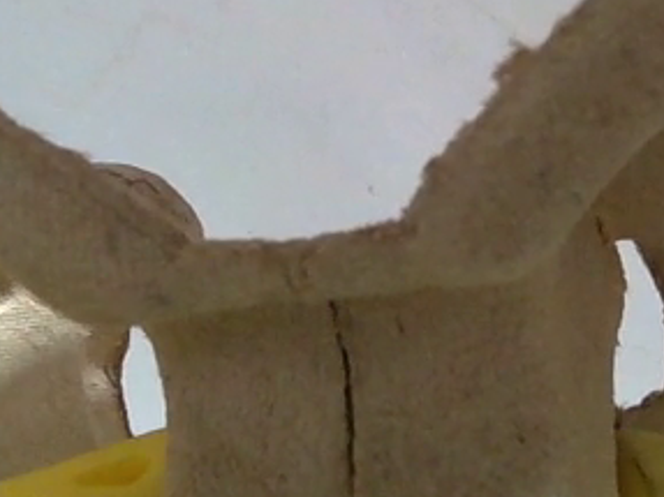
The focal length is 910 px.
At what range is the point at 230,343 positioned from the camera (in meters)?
0.068

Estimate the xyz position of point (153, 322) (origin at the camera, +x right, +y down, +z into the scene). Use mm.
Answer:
(-13, 5, 68)

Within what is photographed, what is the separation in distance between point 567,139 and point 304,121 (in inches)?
9.33

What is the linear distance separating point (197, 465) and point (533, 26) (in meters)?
0.250

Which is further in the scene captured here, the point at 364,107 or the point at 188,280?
the point at 364,107

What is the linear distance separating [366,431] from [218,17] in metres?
0.252

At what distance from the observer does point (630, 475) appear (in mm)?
82

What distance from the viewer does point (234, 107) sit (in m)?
0.295

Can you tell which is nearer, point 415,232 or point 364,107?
point 415,232

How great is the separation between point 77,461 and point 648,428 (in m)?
0.055

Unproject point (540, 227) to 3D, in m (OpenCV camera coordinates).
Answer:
(0.014, -0.001, 0.062)

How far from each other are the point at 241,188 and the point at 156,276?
23.0 cm

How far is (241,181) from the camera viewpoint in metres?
0.293

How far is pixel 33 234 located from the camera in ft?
0.213

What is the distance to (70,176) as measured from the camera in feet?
0.217

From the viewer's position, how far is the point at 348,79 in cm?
29.3

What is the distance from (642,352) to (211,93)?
159 mm

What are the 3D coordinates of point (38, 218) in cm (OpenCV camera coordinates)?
(-2.0, -0.2, 6.5)

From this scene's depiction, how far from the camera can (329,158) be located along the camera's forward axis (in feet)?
0.957

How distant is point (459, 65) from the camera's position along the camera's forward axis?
0.953 feet

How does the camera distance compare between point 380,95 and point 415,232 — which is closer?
point 415,232
